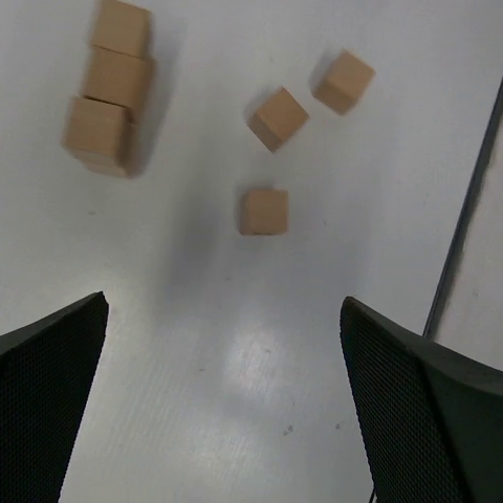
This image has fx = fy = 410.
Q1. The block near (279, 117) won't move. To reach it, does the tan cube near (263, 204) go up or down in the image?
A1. up

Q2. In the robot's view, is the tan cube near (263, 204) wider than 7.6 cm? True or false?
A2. false

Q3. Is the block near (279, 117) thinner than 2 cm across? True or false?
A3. false

